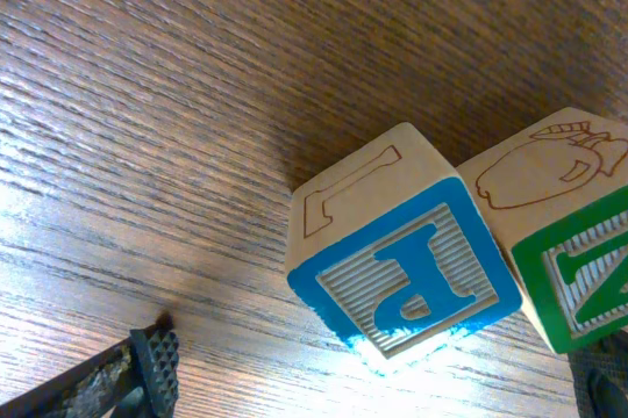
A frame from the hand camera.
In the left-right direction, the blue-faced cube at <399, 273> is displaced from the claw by 0.7 cm to the right.
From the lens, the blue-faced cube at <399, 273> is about 5.8 cm away.
